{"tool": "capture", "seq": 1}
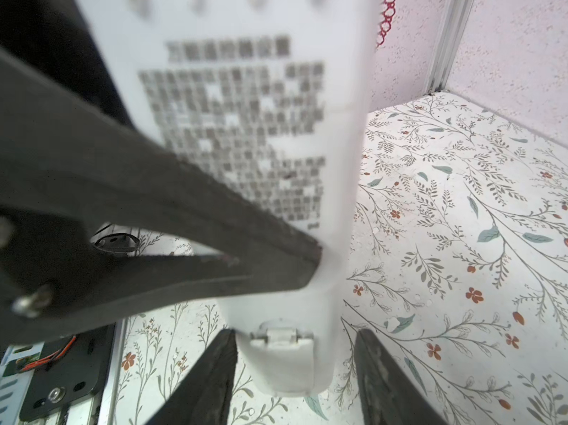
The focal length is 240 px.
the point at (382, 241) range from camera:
12.3 inches
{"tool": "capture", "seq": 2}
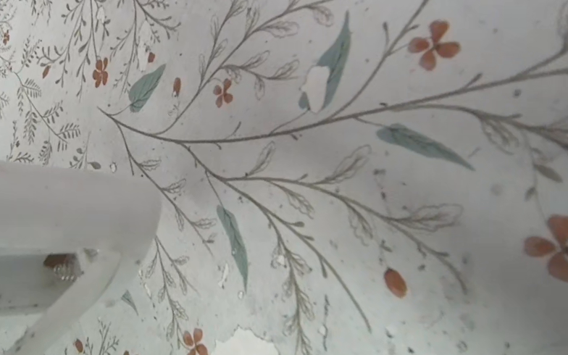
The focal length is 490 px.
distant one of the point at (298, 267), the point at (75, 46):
the point at (75, 46)
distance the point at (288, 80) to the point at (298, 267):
2.6 inches
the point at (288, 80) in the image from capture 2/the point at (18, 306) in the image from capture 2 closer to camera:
the point at (18, 306) in the image from capture 2
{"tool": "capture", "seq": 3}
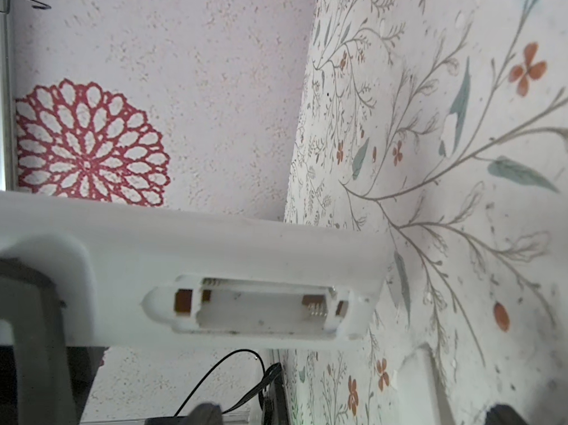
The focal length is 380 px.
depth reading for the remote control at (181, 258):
5.0 inches
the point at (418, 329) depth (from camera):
5.8 inches
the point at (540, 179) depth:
3.6 inches
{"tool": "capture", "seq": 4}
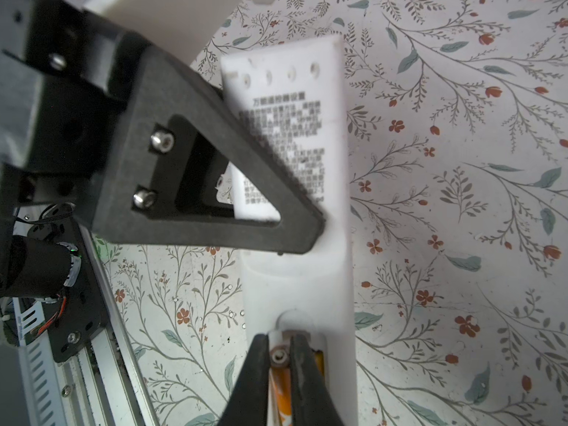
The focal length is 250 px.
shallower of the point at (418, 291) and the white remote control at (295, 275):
the white remote control at (295, 275)
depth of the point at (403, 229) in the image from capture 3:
6.7 inches
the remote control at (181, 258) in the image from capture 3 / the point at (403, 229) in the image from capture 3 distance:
3.9 inches
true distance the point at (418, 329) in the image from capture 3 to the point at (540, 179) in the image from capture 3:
3.1 inches
